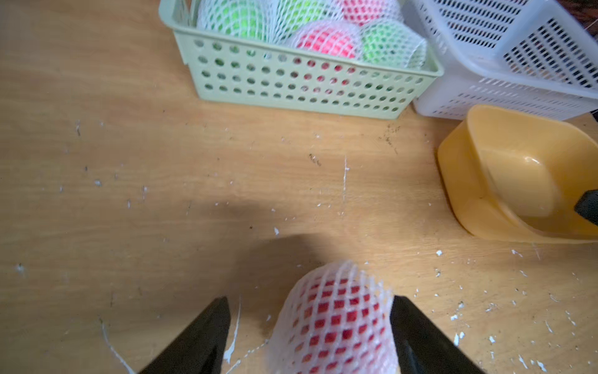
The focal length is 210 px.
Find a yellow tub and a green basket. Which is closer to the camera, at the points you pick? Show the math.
Yellow tub: pixel (518, 161), depth ≈ 33.9 cm
Green basket: pixel (241, 72), depth ≈ 21.0 cm
Depths: 21.0 < 33.9
Closer to the camera: green basket
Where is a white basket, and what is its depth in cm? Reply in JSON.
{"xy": [518, 55], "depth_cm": 41.6}
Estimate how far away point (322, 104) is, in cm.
26.1
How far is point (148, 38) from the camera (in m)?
0.265
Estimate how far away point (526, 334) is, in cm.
23.1
